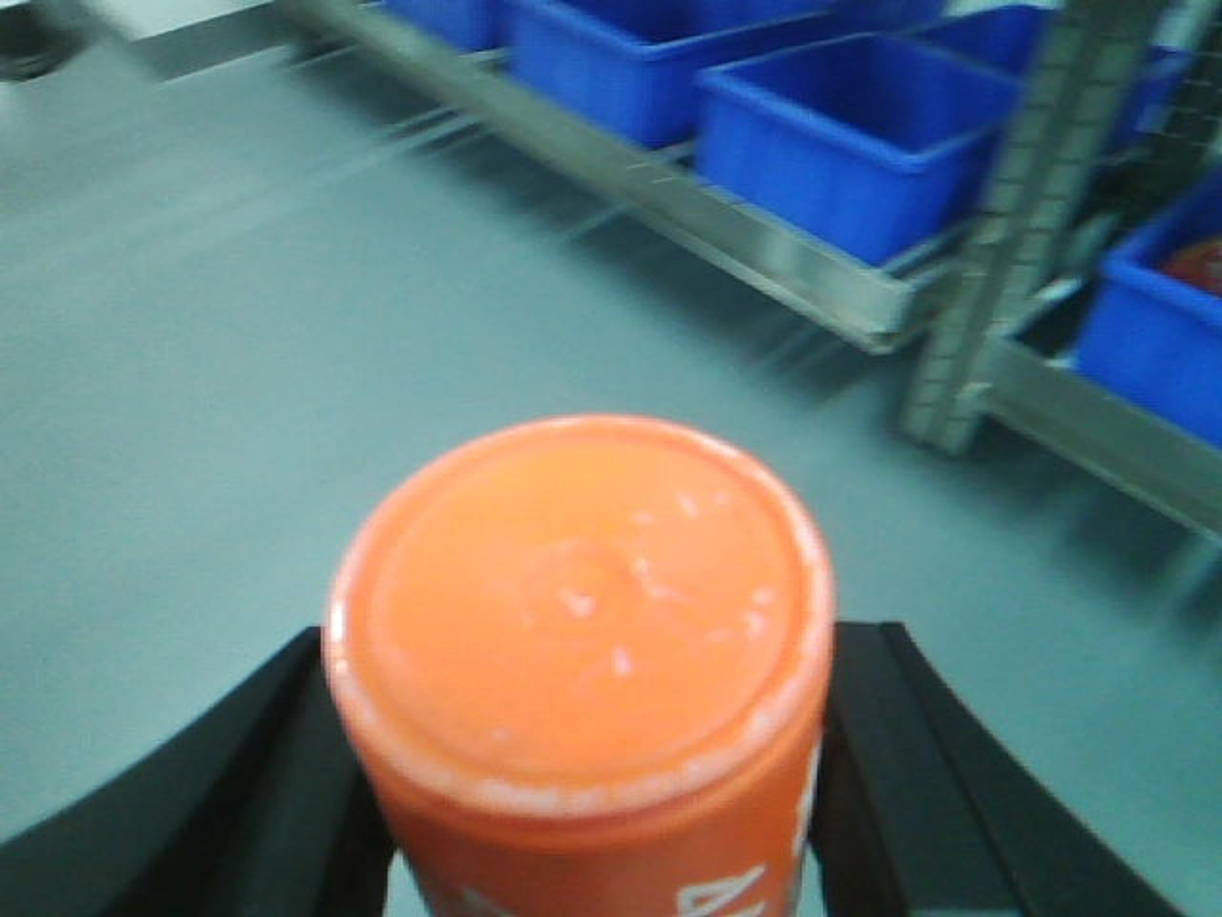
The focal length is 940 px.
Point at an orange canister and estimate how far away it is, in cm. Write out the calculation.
Location: (575, 612)
Edge pixels: (325, 665), (831, 665)
Size in the image = 831 - 325 = 506 px
Physical size ≈ 5.0 cm
Depth = focal length * physical size / size in the image = 940 * 5.0 / 506 = 9.3 cm
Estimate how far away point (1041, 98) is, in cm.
112.5
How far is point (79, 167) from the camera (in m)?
2.178
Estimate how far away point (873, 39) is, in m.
1.571
